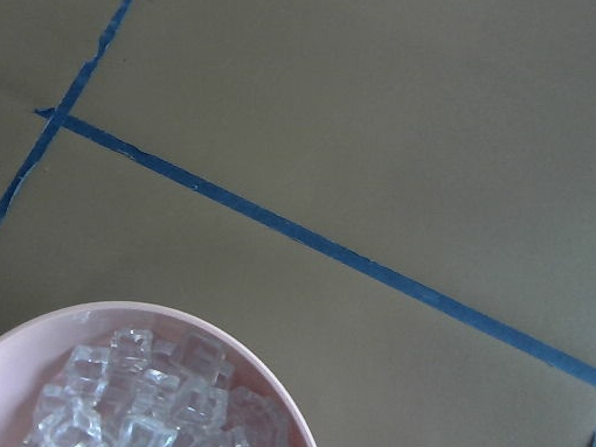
How far are the spot at (131,234) and the spot at (582,60) from each other, in metres? Digits only. Answer: 0.325
Compared with the spot at (589,215), is the spot at (60,43) closer to the camera? True or false? Answer: False.
The spot at (409,81) to the spot at (60,43), how far, in metres? Digits only. Answer: 0.255
How far is the spot at (316,361) to the spot at (589,215), in metres? Digits only. Answer: 0.196
Camera distance of the spot at (284,252), in metres? Digits only. Answer: 0.353
